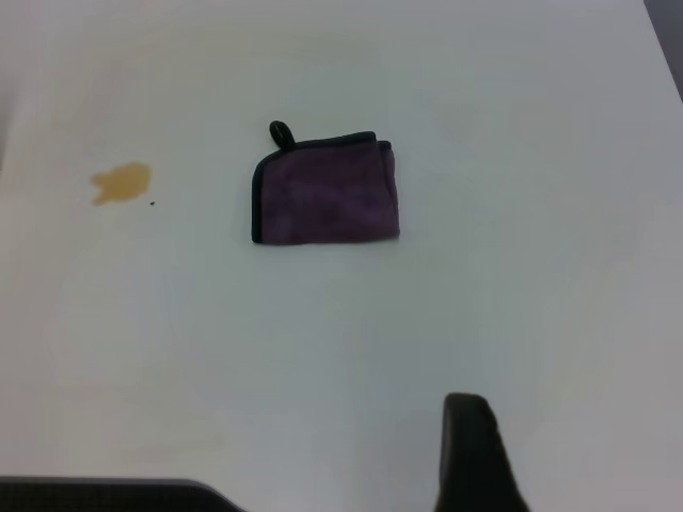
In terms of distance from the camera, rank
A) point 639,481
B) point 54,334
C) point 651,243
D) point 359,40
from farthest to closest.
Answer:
point 359,40 > point 651,243 > point 54,334 > point 639,481

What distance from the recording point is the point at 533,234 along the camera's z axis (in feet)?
1.850

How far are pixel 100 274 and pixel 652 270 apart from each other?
45.8 centimetres

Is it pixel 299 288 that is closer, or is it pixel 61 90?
pixel 299 288

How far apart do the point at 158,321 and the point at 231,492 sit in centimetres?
14.9

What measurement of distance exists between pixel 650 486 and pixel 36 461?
0.426 meters

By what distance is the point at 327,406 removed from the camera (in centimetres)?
48.1

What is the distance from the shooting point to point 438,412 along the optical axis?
18.82 inches

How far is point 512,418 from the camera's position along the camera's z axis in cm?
47.5

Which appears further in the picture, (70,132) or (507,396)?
(70,132)

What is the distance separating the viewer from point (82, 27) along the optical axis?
2.343 feet

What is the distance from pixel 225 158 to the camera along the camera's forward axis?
61.3 centimetres

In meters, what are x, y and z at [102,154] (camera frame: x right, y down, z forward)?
(-0.219, -0.101, 0.616)

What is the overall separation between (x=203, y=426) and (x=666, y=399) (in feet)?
1.116

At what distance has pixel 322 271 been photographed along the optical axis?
54.4 cm

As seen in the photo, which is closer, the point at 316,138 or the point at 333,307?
the point at 333,307

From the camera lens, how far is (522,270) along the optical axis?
21.41 inches

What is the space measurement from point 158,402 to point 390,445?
0.173m

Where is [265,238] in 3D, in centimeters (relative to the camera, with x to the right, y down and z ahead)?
(-6.1, -2.0, 55.8)

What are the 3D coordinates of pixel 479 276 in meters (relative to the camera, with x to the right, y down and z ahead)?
(0.120, 0.013, 0.541)

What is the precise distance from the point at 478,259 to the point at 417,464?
0.183 meters

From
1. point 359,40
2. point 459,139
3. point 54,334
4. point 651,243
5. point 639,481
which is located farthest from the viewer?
point 359,40

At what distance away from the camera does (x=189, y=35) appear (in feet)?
2.319
